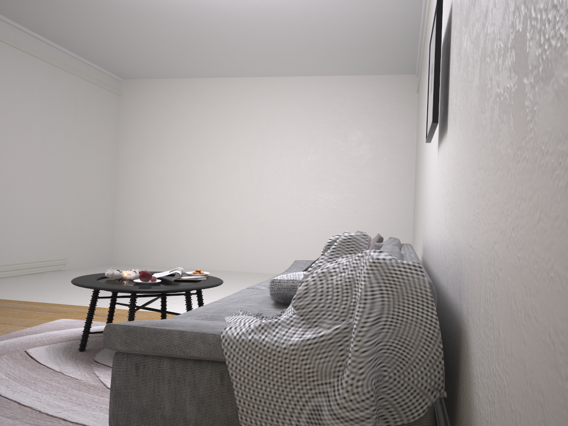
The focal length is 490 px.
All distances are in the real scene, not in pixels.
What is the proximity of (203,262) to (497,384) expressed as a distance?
756cm

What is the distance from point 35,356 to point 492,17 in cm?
293

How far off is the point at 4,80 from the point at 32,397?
5209 mm

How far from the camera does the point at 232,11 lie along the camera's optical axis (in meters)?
5.56

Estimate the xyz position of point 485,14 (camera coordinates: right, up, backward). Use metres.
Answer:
(0.47, 0.51, -1.27)

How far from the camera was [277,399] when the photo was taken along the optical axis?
150 centimetres

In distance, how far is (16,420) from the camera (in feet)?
6.51

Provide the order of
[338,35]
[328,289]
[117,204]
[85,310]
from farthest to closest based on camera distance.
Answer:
[117,204] > [338,35] > [85,310] > [328,289]

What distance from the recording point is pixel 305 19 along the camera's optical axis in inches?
224

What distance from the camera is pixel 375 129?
771 centimetres

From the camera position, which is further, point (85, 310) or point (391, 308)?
point (85, 310)

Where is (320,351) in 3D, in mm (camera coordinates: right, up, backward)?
(52, -415, -1480)

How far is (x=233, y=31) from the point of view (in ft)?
20.3

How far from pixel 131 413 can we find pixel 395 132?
21.7 ft

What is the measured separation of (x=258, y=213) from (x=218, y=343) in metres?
6.52

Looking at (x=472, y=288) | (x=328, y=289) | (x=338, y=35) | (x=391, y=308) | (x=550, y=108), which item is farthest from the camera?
(x=338, y=35)

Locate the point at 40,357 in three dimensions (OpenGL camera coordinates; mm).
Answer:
(-1526, -834, -2847)

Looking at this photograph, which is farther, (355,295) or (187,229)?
(187,229)

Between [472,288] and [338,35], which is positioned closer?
[472,288]

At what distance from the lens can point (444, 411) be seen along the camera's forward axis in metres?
1.83

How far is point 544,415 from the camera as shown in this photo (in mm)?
645

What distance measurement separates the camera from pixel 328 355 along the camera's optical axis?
148cm

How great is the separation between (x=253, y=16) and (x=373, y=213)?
3.46m
